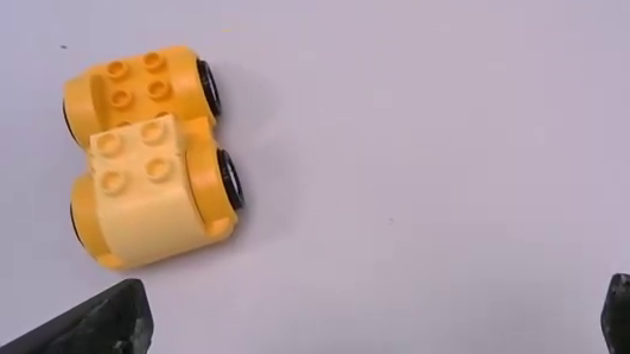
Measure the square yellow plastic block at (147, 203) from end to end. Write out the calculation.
Actual size ≈ 5.2 cm
Endpoints: (125, 127), (163, 258)
Size in pixels = √((163 - 125)² + (258 - 127)²) = 136 px
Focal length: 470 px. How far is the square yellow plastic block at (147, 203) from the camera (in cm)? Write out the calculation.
Distance = focal length × actual size / size in pixels = 470 × 5.2 / 136 = 18.0 cm
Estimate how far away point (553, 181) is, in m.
0.221
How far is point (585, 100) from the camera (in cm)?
24.1
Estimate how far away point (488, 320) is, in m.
0.192
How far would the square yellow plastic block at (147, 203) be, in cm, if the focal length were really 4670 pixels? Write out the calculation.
Distance = focal length × actual size / size in pixels = 4670 × 5.2 / 136 = 178.6 cm
